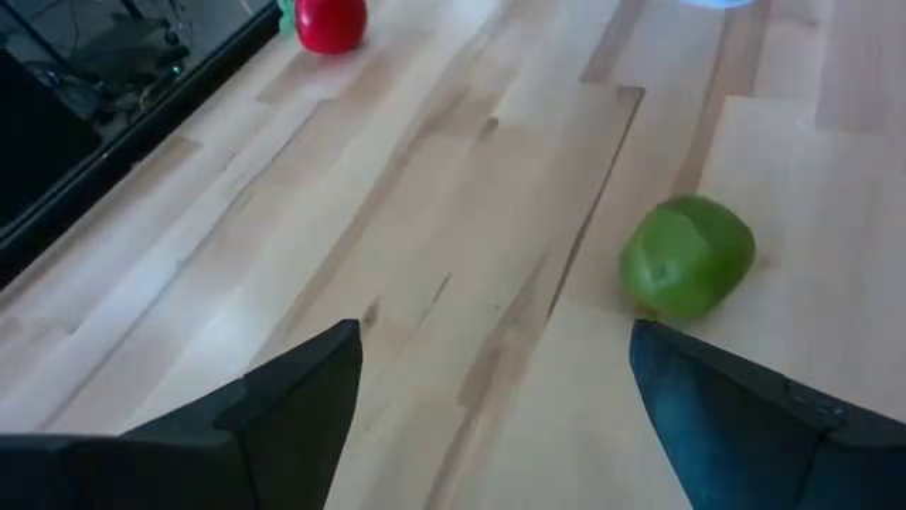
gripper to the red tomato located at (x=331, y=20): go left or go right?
left
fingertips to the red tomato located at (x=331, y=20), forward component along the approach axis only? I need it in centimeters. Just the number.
30.7
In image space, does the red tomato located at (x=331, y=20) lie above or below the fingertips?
above
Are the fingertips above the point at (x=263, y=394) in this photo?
yes
